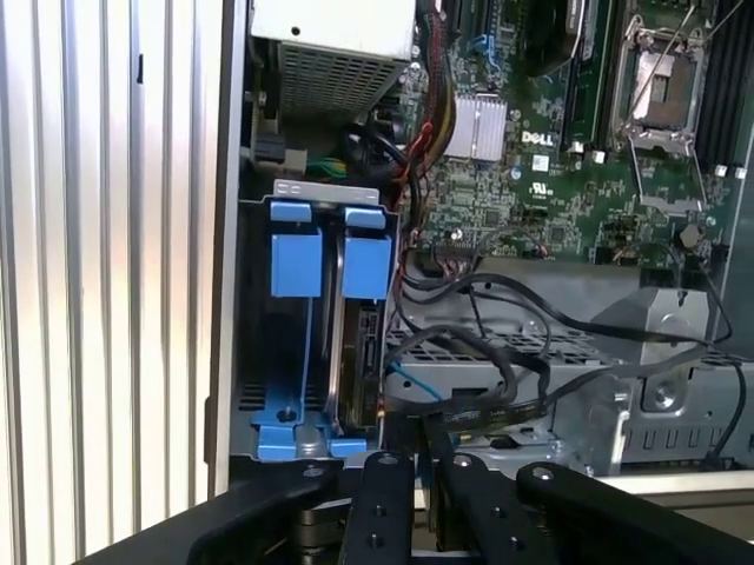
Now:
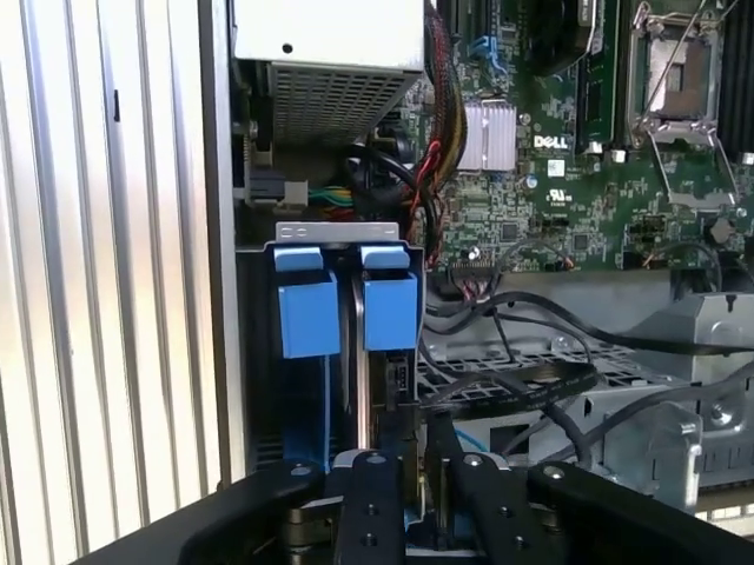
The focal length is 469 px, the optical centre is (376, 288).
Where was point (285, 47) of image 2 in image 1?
[294, 30]
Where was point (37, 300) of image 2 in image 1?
[54, 240]
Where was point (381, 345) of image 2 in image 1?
[356, 293]
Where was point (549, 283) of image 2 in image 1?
[525, 270]
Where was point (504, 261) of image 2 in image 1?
[484, 245]
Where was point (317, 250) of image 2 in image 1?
[307, 206]
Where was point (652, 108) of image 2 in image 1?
[635, 116]
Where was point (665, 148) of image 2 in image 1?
[644, 154]
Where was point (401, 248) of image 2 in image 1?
[379, 212]
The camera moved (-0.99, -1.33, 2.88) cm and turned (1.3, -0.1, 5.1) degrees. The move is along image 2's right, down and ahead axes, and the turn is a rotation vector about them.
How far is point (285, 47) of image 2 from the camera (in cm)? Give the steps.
In image 1: (294, 30)
Lens distortion: small
Corrected for the turn = (294, 30) rotated by (-1.3, 0.1, -5.1) degrees = (274, 52)
Parallax in x = 274 - 285 = -11 px
Pixels from centre = 274 - 376 = -102 px
Depth = (focal length * move right - pixels from centre * move ahead) / parallax = (469 * (-0.99) - (-102) * 2.88) / (-11) = (-464.31 - (-293.76)) / (-11) = -170.55 / (-11) = 15.5 cm
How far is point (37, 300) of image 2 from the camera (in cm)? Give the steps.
In image 1: (54, 240)
Lens distortion: small
Corrected for the turn = (54, 240) rotated by (-1.3, 0.1, -5.1) degrees = (53, 279)
Parallax in y = 279 - 300 = -21 px
Pixels from centre = 279 - 288 = -9 px
Depth = (focal length * move down - pixels from centre * move ahead) / parallax = (469 * (-1.33) - (-9) * 2.88) / (-21) = (-623.77 - (-25.92)) / (-21) = -597.85 / (-21) = 28.5 cm
